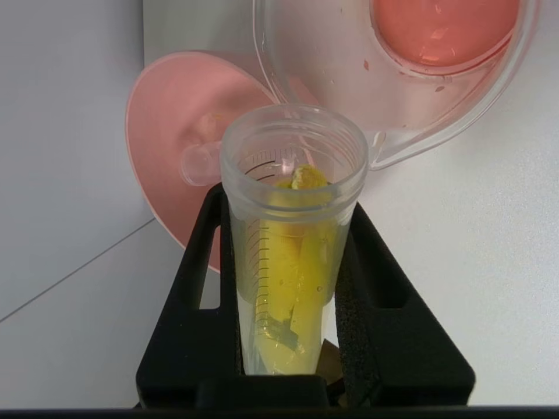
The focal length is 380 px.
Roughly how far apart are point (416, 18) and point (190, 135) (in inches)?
6.43

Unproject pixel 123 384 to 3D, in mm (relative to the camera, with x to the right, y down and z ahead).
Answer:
(-260, 293, 607)

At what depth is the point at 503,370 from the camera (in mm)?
283

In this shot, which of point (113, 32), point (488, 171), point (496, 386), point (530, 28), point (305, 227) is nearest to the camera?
point (305, 227)

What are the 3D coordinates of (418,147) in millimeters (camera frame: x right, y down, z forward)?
(45, -20, 125)

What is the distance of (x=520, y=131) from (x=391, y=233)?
0.336ft

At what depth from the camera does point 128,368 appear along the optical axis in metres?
0.590

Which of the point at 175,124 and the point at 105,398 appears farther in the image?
the point at 105,398

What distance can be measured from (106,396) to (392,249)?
1.754ft

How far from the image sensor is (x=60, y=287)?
359 mm

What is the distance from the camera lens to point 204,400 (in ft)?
0.196

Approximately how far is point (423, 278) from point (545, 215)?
0.089m

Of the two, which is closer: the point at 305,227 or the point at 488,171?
the point at 305,227

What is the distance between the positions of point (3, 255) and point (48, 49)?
0.166 metres

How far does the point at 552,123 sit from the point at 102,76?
0.960 ft

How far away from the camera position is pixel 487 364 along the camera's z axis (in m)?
0.288

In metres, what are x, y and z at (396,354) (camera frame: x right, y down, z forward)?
(0.021, 0.026, 0.069)

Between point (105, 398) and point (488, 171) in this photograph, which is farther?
point (105, 398)

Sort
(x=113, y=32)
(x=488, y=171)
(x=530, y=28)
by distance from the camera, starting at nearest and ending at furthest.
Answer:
1. (x=530, y=28)
2. (x=488, y=171)
3. (x=113, y=32)

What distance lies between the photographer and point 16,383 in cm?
37.0

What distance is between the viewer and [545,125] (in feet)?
0.642

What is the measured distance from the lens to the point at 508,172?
0.706 ft

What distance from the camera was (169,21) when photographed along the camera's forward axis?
10.85 inches
